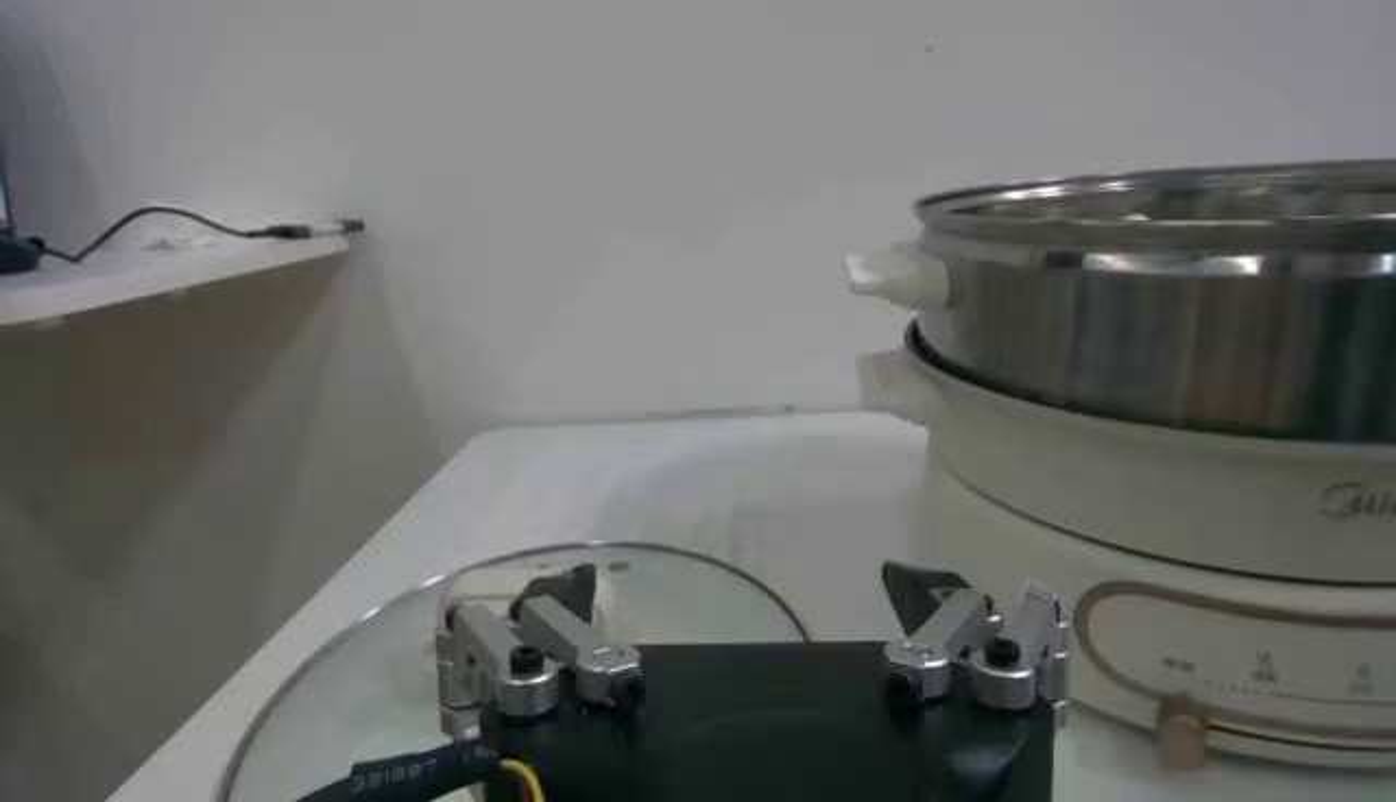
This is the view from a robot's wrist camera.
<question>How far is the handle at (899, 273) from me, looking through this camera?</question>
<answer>About 0.339 meters</answer>
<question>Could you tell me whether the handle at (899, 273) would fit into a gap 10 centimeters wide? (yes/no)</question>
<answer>Yes</answer>
